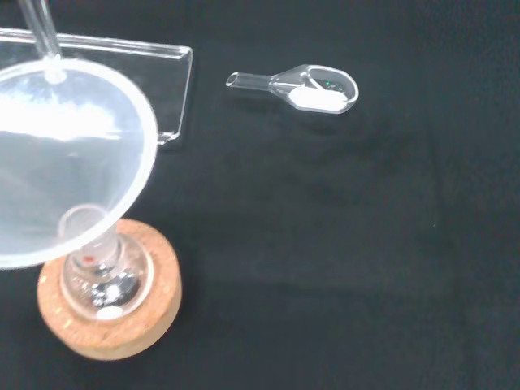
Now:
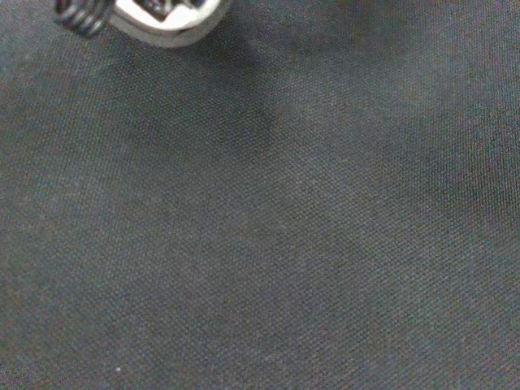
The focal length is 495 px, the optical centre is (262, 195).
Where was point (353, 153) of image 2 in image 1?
[367, 171]
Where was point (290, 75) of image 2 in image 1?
[344, 150]
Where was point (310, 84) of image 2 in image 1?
[351, 151]
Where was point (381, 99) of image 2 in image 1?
[374, 154]
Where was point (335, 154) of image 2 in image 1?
[362, 172]
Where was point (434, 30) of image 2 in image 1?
[389, 131]
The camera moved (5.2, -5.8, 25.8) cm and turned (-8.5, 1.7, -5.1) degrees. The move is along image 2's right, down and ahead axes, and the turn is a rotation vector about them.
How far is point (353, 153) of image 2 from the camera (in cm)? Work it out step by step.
Same point in image 1: (367, 171)
Lens distortion: small
Corrected for the turn = (367, 171) rotated by (8.5, -1.7, 5.1) degrees = (358, 106)
Shift in y = 106 - 153 = -47 px
Pixels from centre = 106 - 195 = -89 px
Depth = (focal length × move down - pixels from centre × move ahead) / shift = (495 × (-5.8) - (-89) × 25.8) / (-47) = (-2871 - (-2296.2)) / (-47) = -574.8 / (-47) = 12.2 cm
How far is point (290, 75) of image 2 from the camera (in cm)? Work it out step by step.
Same point in image 1: (344, 150)
Lens distortion: small
Corrected for the turn = (344, 150) rotated by (8.5, -1.7, 5.1) degrees = (338, 82)
Shift in x = 338 - 290 = 48 px
Pixels from centre = 338 - 262 = 76 px
Depth = (focal length × move right - pixels from centre × move ahead) / shift = (495 × 5.2 - 76 × 25.8) / 48 = (2574 - 1960.8) / 48 = 613.2 / 48 = 12.8 cm
